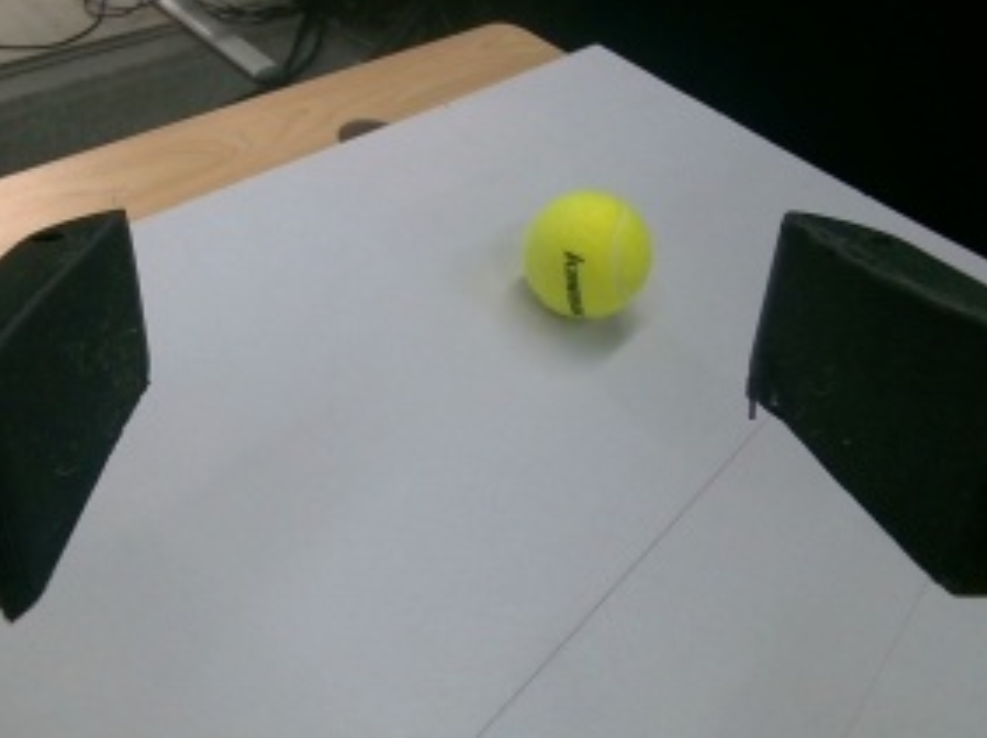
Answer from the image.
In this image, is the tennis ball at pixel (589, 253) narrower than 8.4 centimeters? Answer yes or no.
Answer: yes
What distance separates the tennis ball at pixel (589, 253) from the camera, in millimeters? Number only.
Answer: 372
